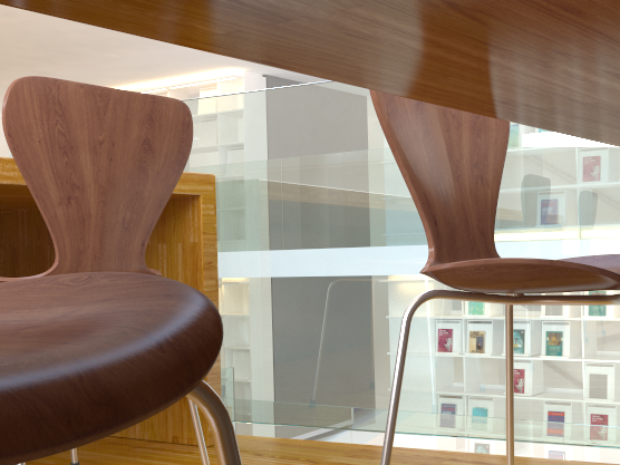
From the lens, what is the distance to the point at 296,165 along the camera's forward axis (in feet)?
7.31

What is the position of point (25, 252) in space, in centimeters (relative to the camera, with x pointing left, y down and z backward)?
(72, 5, -257)

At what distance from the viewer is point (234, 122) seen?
2319 millimetres

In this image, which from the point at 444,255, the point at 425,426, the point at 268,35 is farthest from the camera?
the point at 425,426

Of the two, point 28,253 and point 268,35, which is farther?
point 28,253

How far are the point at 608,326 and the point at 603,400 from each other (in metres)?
0.14

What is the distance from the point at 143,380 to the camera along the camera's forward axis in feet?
1.50

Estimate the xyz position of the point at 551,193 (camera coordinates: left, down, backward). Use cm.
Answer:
(-47, -8, -191)

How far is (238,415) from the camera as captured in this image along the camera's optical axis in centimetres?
231

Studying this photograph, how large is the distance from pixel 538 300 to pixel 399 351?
0.65ft

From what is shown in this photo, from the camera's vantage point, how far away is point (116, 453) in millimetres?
2162

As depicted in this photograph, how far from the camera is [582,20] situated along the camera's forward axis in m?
0.63

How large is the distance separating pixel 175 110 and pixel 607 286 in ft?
2.89

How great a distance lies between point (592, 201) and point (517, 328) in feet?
0.96

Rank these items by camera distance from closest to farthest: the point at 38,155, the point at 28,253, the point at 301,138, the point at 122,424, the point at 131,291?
the point at 122,424 < the point at 131,291 < the point at 38,155 < the point at 301,138 < the point at 28,253

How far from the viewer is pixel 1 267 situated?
8.60 ft

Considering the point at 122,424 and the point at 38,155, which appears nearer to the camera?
the point at 122,424

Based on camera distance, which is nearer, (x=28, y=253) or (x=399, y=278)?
(x=399, y=278)

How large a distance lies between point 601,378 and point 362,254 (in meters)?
0.57

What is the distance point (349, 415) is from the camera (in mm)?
2149

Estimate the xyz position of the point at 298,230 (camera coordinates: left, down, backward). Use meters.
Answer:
(0.03, 0.00, -2.22)

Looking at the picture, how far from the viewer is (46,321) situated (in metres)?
0.59

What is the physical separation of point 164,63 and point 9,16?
179 cm
